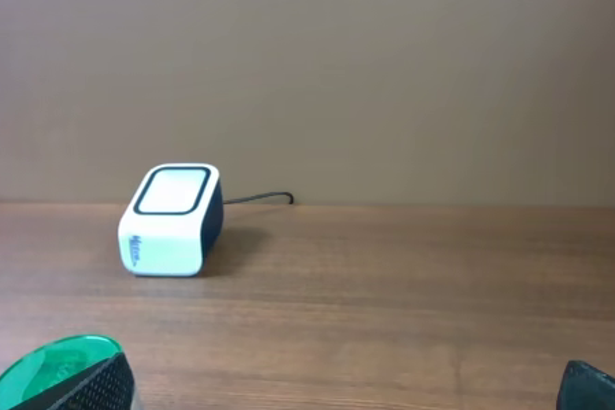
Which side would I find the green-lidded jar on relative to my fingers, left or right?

My answer: left.

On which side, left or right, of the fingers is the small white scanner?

From what I can see, left.

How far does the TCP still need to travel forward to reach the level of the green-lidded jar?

The green-lidded jar: 0.122 metres.

